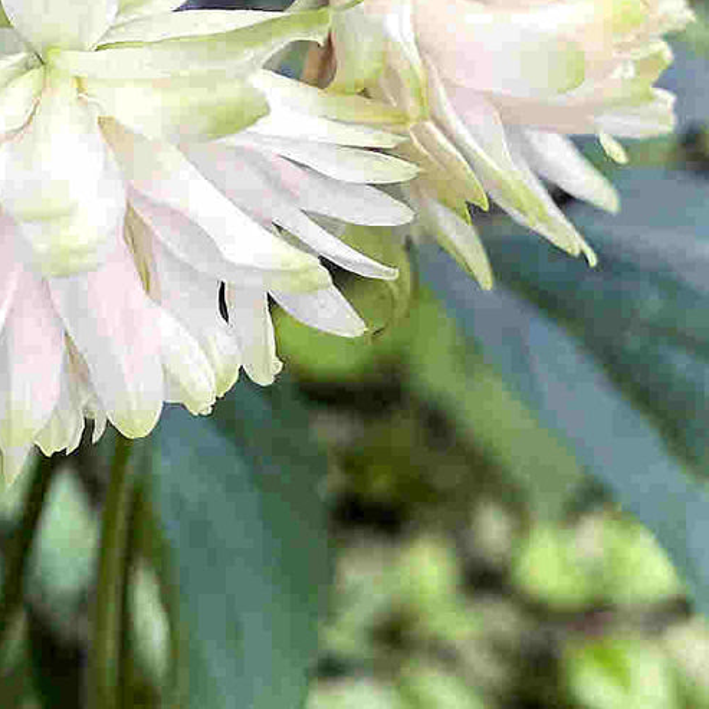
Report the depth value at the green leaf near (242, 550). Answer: The green leaf near (242, 550) sits 21.5 cm from the camera.
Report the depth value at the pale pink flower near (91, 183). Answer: The pale pink flower near (91, 183) sits 14.7 cm from the camera.
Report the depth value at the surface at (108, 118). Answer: The surface at (108, 118) sits 15.3 cm from the camera.
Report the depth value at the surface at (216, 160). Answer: The surface at (216, 160) sits 15.5 cm from the camera.
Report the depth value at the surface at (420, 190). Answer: The surface at (420, 190) sits 16.9 cm from the camera.
